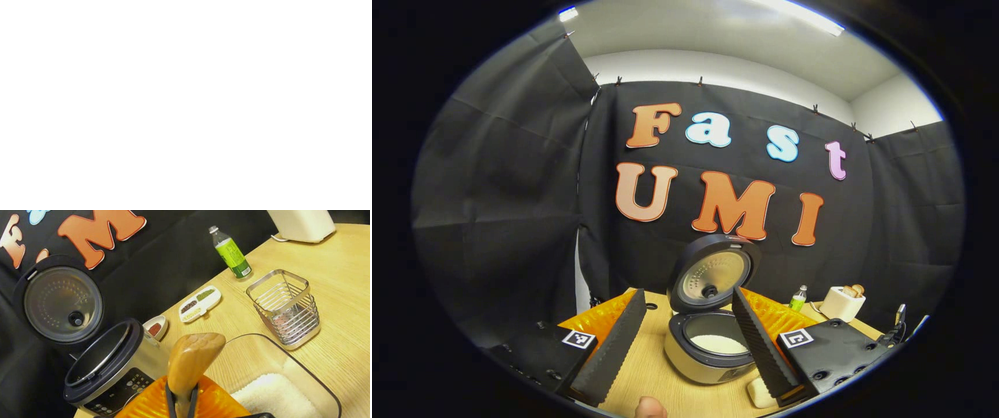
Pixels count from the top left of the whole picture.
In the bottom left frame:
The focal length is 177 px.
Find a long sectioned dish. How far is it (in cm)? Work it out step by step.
Position in the image: (200, 303)
Edges: (180, 319), (219, 290)
Apparent size = √((219 − 180)² + (319 − 290)²) = 49 px
True size ≈ 16.8 cm
Depth = focal length × true size ÷ apparent size = 177 × 16.8 ÷ 49 = 60.7 cm
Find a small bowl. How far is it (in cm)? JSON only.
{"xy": [156, 327], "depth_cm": 62.9}
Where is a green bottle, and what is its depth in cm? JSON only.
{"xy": [231, 253], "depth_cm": 50.4}
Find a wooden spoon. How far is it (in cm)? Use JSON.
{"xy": [192, 359], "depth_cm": 9.7}
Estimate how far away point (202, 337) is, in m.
0.105
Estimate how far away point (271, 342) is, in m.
0.257
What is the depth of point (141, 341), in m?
0.236
